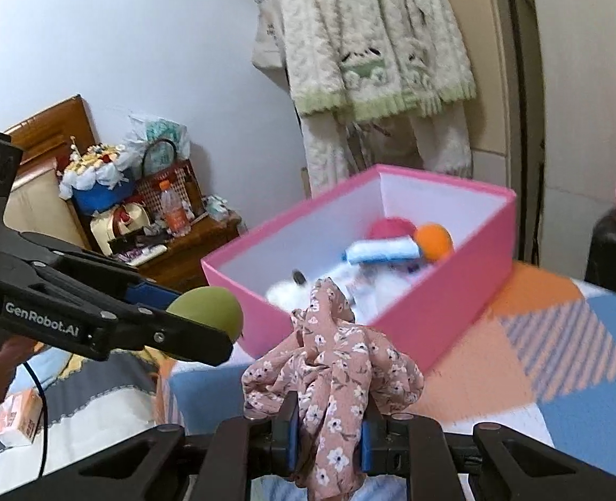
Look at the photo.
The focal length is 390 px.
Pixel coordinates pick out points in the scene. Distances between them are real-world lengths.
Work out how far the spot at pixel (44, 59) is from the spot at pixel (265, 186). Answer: Approximately 103.4 cm.
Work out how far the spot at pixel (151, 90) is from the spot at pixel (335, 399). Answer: Approximately 144.2 cm.
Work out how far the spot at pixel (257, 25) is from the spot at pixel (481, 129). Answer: Approximately 92.5 cm.
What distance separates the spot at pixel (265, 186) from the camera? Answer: Approximately 164.6 cm.
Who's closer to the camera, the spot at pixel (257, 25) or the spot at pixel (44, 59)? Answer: The spot at pixel (44, 59).
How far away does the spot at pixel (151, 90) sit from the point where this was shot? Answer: Approximately 127.6 cm.
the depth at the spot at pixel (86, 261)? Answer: Approximately 21.5 cm.
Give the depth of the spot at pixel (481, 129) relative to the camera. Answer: Approximately 119.8 cm.
